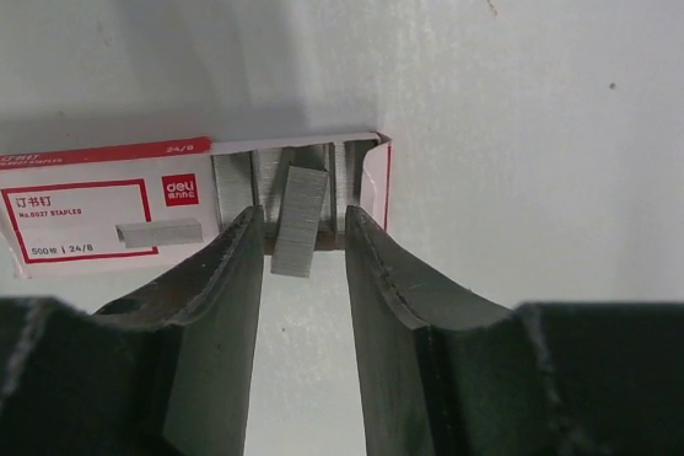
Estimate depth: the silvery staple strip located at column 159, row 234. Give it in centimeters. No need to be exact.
15 centimeters
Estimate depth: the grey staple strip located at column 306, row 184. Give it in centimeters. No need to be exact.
15 centimeters
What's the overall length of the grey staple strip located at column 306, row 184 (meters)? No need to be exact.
0.04 meters
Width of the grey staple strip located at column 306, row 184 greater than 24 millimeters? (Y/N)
N
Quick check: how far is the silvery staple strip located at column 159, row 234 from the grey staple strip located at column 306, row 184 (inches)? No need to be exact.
2 inches
